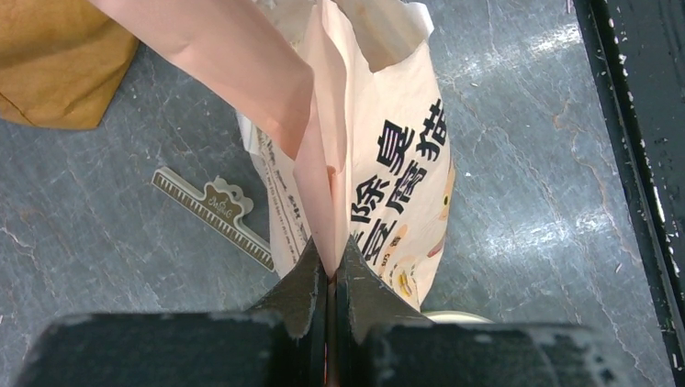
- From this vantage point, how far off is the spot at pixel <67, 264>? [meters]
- roughly 0.403 meters
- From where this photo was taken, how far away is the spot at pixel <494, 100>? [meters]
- roughly 0.353 meters
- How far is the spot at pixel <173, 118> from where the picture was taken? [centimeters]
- roughly 38.3 centimeters
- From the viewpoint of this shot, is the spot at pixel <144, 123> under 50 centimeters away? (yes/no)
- yes
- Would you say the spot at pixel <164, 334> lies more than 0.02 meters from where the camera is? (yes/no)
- yes
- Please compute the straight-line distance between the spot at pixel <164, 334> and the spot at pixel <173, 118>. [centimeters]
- roughly 39.0 centimeters
